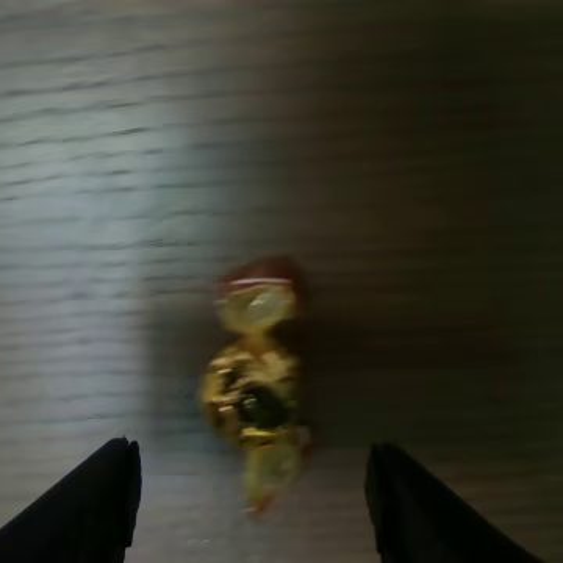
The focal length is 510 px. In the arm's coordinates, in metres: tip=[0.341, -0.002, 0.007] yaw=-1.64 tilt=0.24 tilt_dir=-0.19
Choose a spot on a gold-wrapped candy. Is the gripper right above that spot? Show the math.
Gold-wrapped candy: pixel (255, 393)
Going straight down, the gripper lands at: (260, 430)
Error right in the image ≈ -0.001 m
Error up in the image ≈ 0.008 m
Image right, in the arm's axes = (cos(yaw), sin(yaw)) = (cos(-1.64), sin(-1.64)) = (-0.069, -0.998)
Image up, in the arm's axes = (-sin(yaw), cos(yaw)) = (0.998, -0.069)
Move = error right × image right + error up × image up = -0.001 × (-0.069, -0.998) + 0.008 × (0.998, -0.069) = (0.008, 0.000) m
Goal = tip + move = (0.341, -0.002) + (0.008, 0.000) = (0.349, -0.002) m
Length of the move = √(0.008² + 0.000²) = 0.008 m
Lined up (within 0.02 m)? 0.008 < 0.02, so yes
